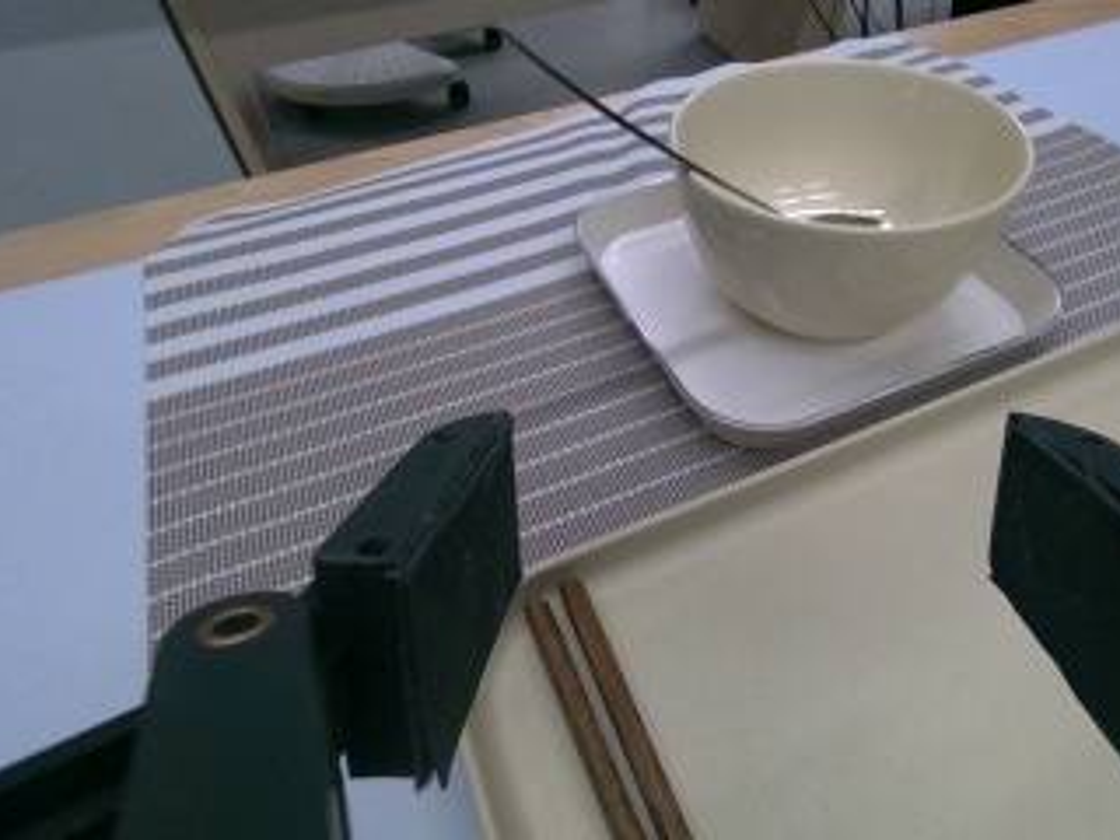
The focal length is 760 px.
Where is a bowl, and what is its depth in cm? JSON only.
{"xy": [869, 138], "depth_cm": 29.8}
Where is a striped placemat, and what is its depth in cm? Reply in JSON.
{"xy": [379, 306], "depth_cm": 30.3}
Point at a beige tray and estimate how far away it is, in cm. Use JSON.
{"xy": [862, 712], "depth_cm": 18.4}
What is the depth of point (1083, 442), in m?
0.09
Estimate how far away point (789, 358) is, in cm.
27.2
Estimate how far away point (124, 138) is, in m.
1.12
